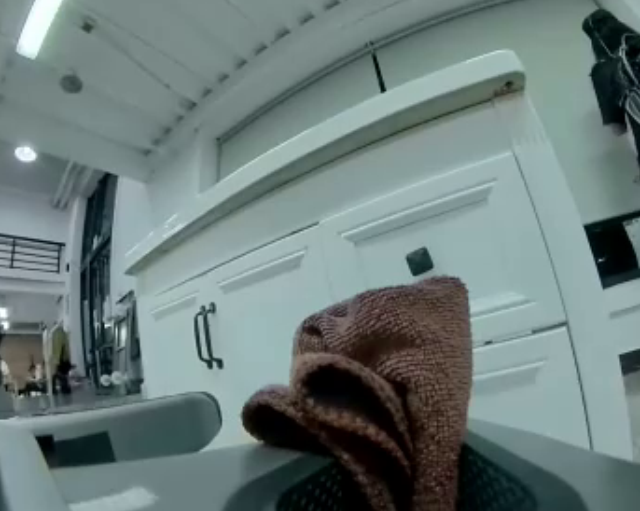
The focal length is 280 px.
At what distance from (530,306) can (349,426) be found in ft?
0.96

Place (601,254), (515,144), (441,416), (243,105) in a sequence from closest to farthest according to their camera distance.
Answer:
(441,416), (515,144), (601,254), (243,105)

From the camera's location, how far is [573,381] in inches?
8.24

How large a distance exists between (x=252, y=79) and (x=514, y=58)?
2.61m

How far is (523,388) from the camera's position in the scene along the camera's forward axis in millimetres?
245

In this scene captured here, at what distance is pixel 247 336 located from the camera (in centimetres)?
51.4

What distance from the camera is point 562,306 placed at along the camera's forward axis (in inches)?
9.08

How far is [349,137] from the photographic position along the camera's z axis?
408 mm

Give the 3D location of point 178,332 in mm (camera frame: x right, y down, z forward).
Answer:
(-333, 169, 652)

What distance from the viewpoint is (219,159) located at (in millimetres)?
2978

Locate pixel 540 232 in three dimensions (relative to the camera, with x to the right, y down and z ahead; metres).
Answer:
(0.249, -0.033, 0.258)

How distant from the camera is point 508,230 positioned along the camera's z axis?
0.28 m

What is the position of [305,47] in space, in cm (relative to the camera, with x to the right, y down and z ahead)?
(-22.1, -165.2, 208.7)

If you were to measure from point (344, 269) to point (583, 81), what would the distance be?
77.35 inches

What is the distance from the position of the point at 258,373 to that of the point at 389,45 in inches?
95.63

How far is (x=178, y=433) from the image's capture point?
0.422 feet

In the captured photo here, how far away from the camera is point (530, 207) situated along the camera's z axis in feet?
0.88

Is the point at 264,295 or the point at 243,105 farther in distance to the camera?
the point at 243,105

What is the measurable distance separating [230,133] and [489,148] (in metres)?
3.10

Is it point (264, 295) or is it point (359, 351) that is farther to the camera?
point (264, 295)

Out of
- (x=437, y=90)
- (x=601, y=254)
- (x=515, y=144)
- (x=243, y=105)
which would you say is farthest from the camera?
(x=243, y=105)

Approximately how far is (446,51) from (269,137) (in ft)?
5.30

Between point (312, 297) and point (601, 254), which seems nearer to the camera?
point (312, 297)
